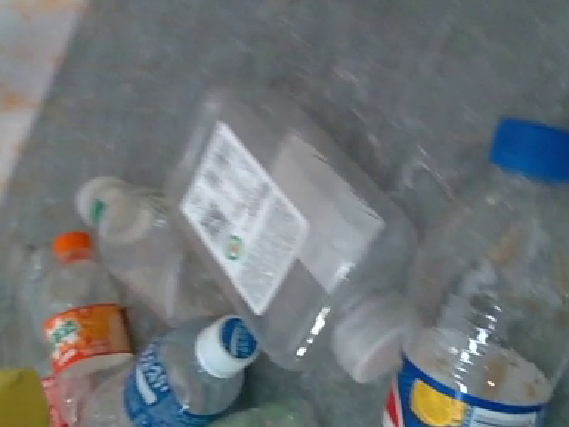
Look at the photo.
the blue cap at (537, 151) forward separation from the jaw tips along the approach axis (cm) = 11.4
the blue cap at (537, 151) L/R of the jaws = right
